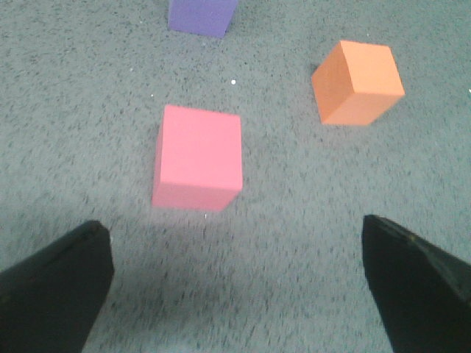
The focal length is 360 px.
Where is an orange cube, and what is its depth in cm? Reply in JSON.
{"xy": [357, 84], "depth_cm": 34.2}
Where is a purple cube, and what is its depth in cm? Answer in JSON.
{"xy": [207, 18], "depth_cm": 36.9}
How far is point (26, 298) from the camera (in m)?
0.065
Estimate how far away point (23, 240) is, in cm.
26.0
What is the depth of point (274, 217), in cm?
32.8
